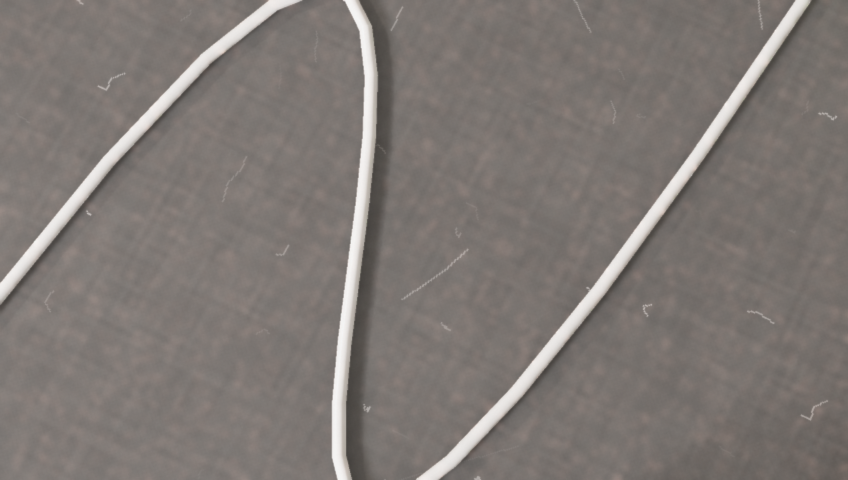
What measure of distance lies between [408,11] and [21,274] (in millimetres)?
158

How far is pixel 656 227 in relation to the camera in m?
0.664

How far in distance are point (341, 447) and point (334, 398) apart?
0.016 m

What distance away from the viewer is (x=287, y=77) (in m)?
0.681

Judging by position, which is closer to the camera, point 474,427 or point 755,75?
point 474,427

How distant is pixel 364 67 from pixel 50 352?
0.463 feet

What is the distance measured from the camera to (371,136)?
0.669m

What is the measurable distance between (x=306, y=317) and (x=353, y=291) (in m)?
0.017

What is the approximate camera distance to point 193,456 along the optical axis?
24.96 inches

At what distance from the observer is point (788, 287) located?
0.657 metres

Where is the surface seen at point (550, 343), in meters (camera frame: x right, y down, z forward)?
(0.040, 0.033, 0.645)

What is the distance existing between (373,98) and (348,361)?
0.092m

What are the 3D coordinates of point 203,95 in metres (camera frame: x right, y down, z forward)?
(-0.074, -0.049, 0.678)

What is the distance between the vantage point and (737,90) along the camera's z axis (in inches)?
26.66

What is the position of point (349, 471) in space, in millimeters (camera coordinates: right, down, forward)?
(-23, 72, 630)

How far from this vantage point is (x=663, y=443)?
2.093 ft

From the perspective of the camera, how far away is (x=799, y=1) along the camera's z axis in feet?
2.261

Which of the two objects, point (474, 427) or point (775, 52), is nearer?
point (474, 427)

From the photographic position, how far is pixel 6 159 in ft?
2.193

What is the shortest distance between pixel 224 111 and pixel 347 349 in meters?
0.095
